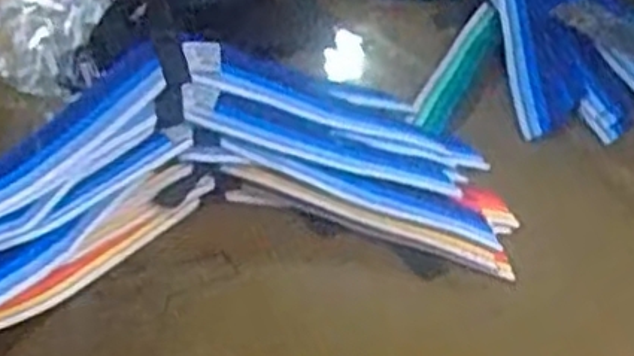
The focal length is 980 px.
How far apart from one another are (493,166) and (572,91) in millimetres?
94

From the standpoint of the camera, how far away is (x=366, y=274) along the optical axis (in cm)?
57.7

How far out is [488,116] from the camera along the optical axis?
0.716 metres

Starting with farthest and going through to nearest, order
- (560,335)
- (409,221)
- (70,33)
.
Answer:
(70,33) > (409,221) > (560,335)

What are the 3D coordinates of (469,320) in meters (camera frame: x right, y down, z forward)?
(0.082, 0.079, 0.554)

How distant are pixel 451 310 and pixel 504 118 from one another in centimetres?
19.9

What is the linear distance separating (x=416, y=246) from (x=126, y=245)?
17.5 centimetres

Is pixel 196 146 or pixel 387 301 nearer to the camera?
pixel 387 301

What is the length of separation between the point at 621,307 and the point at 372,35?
0.370 m

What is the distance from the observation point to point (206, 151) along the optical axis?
63.0 cm

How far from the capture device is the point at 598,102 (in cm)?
72.4

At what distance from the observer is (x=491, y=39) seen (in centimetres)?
77.9

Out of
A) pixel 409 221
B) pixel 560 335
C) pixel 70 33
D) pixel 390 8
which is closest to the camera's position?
pixel 560 335

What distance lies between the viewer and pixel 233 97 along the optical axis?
64.9 cm

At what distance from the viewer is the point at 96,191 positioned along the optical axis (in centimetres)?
60.3

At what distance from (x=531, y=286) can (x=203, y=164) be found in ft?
0.696

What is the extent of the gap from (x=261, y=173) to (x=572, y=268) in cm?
19.6

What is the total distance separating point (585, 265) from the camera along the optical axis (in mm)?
596

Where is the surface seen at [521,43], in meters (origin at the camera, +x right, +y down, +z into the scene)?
(0.151, -0.101, 0.766)

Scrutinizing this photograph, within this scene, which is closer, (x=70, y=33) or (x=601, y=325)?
(x=601, y=325)

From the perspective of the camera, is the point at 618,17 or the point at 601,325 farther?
the point at 618,17

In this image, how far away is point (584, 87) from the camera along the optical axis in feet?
2.390

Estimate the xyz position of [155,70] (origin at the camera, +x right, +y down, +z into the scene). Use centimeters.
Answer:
(-10.3, -6.9, 62.5)
